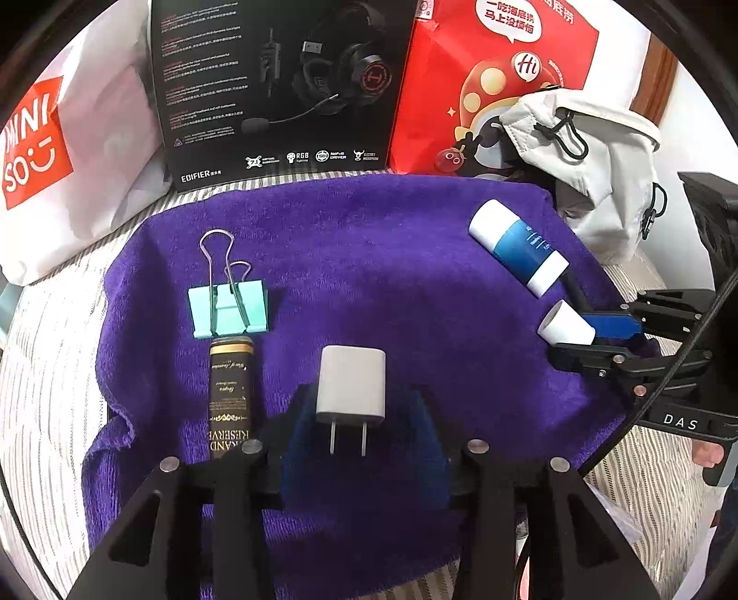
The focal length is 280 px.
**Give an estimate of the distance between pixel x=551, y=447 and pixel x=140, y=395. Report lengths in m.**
0.209 m

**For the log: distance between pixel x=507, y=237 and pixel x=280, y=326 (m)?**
0.158 m

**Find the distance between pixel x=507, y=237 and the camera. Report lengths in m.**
0.173 m

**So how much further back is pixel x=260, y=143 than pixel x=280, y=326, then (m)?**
0.055 m

